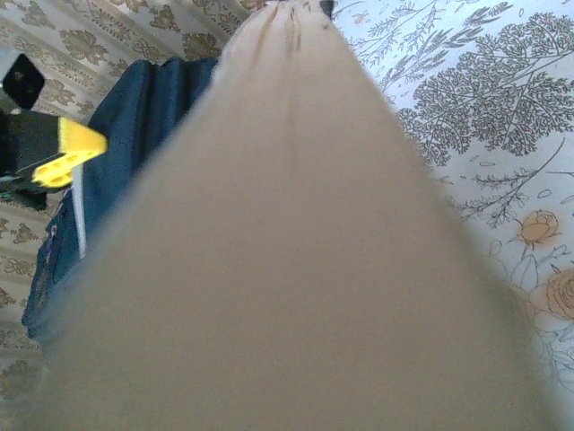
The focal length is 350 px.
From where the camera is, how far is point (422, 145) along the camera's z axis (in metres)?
0.264

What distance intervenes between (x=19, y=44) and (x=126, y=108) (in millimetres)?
422

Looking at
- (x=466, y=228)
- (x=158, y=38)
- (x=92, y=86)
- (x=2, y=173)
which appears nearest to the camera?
(x=466, y=228)

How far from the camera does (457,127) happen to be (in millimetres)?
250

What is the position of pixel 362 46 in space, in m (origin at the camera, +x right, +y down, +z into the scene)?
(0.073, -0.169, 0.349)

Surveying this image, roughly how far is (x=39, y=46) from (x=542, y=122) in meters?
0.715

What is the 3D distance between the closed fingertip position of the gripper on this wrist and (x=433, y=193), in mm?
189

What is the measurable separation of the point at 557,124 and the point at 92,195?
0.354 metres

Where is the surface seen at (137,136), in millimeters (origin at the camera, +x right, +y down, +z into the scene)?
(-138, -71, 317)

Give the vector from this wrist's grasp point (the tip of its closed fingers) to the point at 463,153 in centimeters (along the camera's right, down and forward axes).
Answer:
(11.9, -7.8, 14.7)

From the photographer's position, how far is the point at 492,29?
257mm

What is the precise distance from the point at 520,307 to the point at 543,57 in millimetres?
162

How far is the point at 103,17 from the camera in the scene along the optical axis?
537 millimetres

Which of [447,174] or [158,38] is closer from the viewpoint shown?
[447,174]

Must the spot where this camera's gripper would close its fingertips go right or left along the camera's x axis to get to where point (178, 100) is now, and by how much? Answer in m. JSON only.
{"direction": "left", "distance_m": 0.110}

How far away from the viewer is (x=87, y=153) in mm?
302

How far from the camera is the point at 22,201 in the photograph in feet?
1.034

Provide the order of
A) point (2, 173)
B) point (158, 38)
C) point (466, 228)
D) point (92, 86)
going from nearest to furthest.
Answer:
1. point (466, 228)
2. point (2, 173)
3. point (158, 38)
4. point (92, 86)

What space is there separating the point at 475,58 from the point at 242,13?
15.70 inches

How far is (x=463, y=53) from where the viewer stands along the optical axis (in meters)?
0.268

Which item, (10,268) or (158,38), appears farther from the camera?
(10,268)

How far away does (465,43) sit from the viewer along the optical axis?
0.269m

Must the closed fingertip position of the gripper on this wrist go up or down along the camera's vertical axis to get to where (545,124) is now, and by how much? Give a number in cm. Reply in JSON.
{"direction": "up", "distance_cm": 9.1}

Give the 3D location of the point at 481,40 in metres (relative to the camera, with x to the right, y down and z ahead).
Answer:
(0.144, -0.131, 0.261)

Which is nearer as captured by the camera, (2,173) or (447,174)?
(447,174)

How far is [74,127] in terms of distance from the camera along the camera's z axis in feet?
0.977

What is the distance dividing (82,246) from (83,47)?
43.9 centimetres
